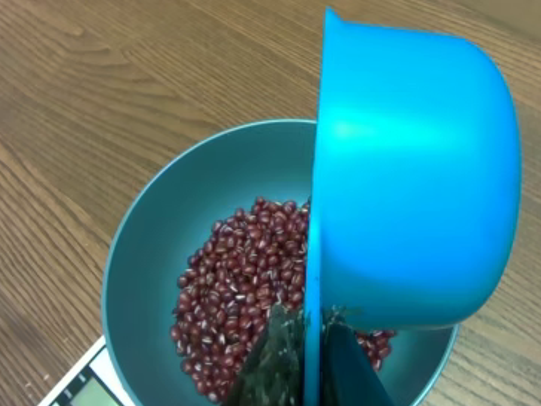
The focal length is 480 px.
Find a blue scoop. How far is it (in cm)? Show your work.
Position in the image: (416, 161)
Edge pixels: (312, 212), (515, 225)
Apparent size = √((515 - 312)² + (225 - 212)²) = 203 px
True size ≈ 4.2 cm
Depth = focal length × true size / apparent size = 480 × 4.2 / 203 = 9.9 cm
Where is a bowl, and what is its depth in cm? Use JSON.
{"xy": [251, 162], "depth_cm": 28.5}
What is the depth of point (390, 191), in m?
0.092
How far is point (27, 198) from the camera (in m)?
0.361
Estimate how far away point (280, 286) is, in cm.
26.2
